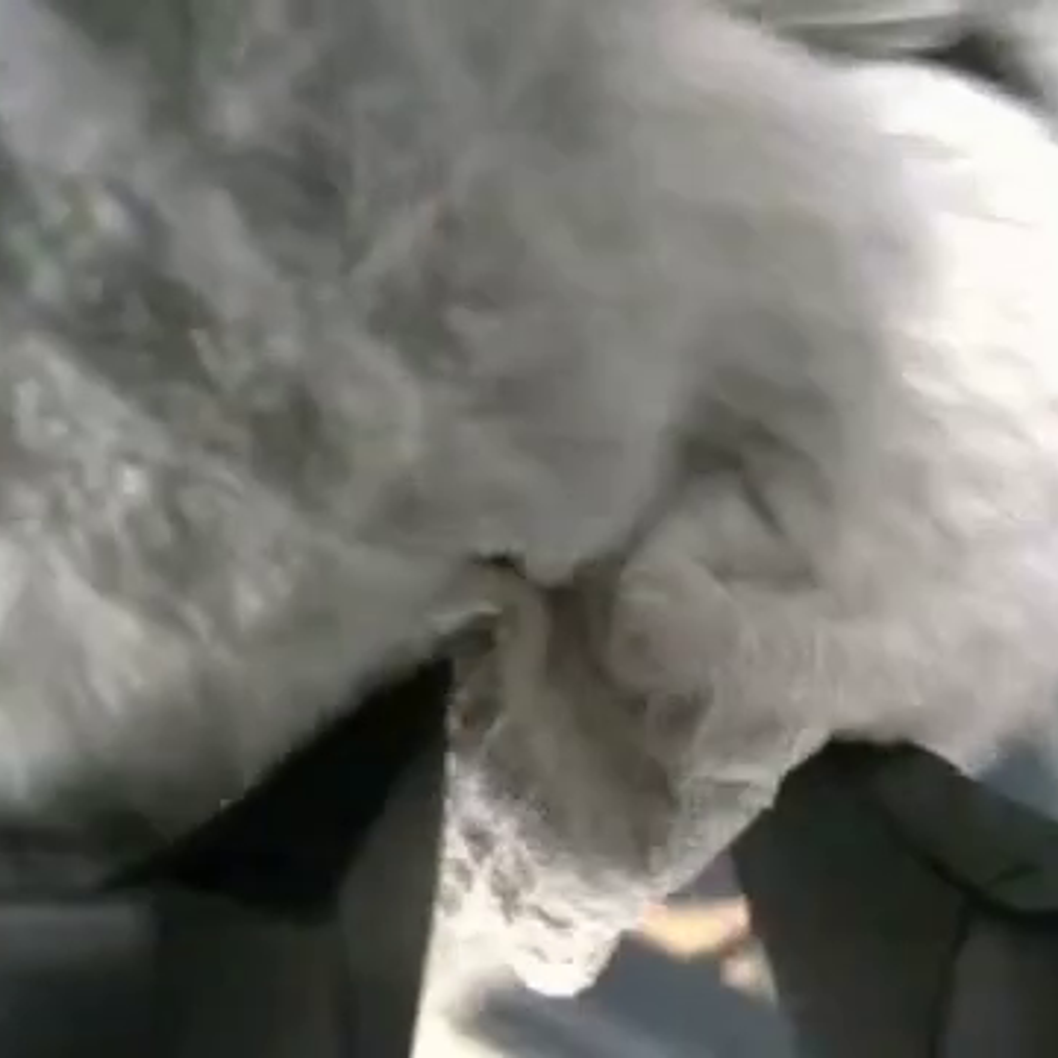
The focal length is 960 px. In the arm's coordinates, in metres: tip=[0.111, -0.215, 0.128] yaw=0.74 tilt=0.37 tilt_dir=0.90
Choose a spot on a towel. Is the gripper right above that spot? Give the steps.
Towel: pixel (565, 733)
Going straight down, the gripper lands at: (576, 703)
Error right in the image: about -0.008 m
Error up in the image: about 0.005 m, after correcting for the viewing angle (in raw pixels, the point is below the landing spot)
Image right, in the arm's axes = (cos(yaw), sin(yaw)) = (cos(0.74), sin(0.74)) = (0.738, 0.674)
Image up, in the arm's axes = (-sin(yaw), cos(yaw)) = (-0.674, 0.738)
Move = error right * image right + error up * image up = -0.008 * (0.738, 0.674) + 0.005 * (-0.674, 0.738) = (-0.009, -0.002) m
Goal = tip + move = (0.111, -0.215) + (-0.009, -0.002) = (0.102, -0.217) m
Distance to move = sqrt((-0.009)^2 + (-0.002)^2) = 0.009 m
Lined up (within 0.02 m)? 0.009 < 0.02, so yes
